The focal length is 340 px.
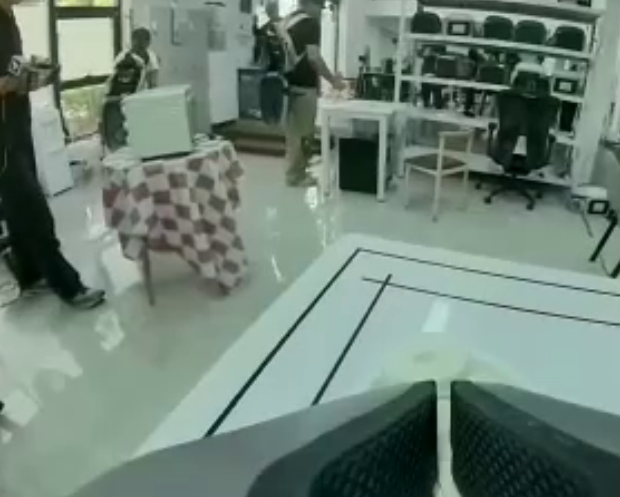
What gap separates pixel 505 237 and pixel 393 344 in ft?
7.725

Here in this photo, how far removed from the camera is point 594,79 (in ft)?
8.080

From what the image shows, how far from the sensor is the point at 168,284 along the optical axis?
209.4 centimetres

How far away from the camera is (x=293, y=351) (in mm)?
424

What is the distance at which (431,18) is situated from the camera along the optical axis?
291.2 cm

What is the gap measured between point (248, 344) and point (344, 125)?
3032 millimetres

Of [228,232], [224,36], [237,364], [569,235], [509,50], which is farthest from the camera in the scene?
[224,36]

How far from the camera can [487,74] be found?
290.6 centimetres

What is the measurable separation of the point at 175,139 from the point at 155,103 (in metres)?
0.175

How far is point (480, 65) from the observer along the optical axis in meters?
2.927

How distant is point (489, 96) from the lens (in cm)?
317.4

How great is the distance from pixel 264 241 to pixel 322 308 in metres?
2.032

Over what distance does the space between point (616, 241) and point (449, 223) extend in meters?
1.516

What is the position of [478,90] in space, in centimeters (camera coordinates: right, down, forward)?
(177.9, -181.2, 320.9)

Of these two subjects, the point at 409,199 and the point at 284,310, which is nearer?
the point at 284,310

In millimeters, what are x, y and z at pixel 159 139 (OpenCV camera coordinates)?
(-685, -462, 1519)

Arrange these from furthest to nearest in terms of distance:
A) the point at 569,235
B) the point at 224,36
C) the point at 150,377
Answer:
the point at 224,36 > the point at 569,235 > the point at 150,377

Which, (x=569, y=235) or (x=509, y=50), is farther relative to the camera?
(x=509, y=50)

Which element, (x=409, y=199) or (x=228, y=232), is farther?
(x=409, y=199)

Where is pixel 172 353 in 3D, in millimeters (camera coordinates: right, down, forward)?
(-647, 475, 1620)

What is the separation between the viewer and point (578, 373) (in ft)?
1.029

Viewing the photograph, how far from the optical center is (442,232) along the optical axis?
2.443m

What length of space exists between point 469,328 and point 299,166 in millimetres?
3239
